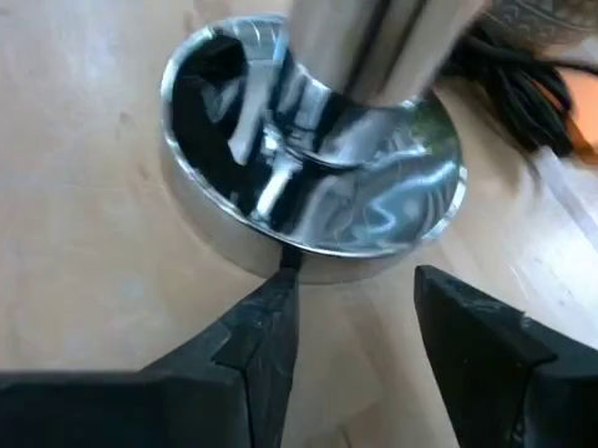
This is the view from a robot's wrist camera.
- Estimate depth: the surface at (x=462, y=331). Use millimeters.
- 77 millimeters
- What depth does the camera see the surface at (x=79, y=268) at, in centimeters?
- 10 centimeters
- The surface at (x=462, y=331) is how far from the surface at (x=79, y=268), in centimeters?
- 9 centimeters
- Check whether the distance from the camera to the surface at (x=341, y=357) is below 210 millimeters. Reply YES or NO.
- YES
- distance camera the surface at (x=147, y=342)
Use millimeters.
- 93 millimeters
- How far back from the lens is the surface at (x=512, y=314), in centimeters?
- 7 centimeters
